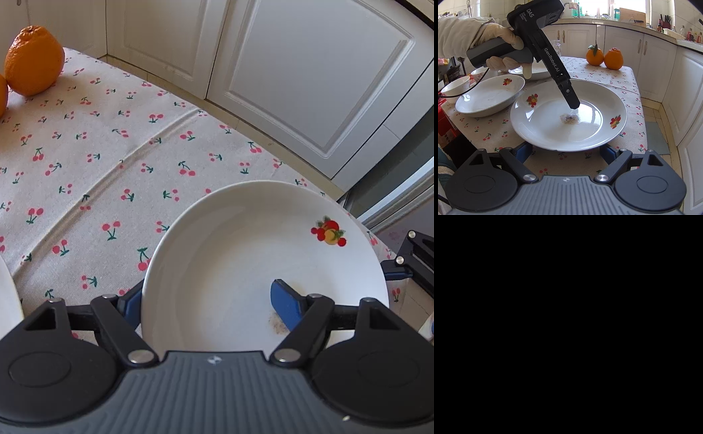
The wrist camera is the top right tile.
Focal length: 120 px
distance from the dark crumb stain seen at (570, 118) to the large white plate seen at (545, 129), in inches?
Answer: That's roughly 1.6 inches.
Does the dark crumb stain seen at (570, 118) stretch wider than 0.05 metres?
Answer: Nope.
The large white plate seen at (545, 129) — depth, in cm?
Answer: The depth is 16.6 centimetres.
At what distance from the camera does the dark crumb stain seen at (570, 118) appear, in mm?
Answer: I'd estimate 184 millimetres.
